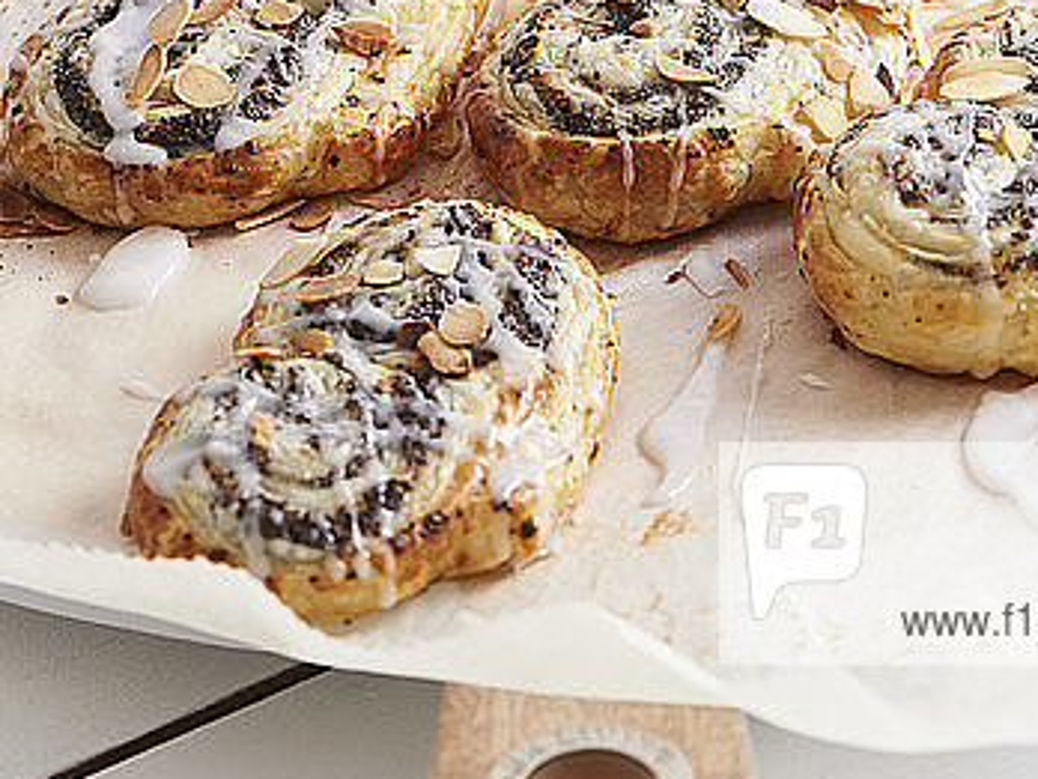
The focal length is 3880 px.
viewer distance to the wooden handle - 655 millimeters
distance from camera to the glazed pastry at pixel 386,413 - 700 millimeters
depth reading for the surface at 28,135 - 794 millimeters
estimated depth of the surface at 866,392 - 737 millimeters
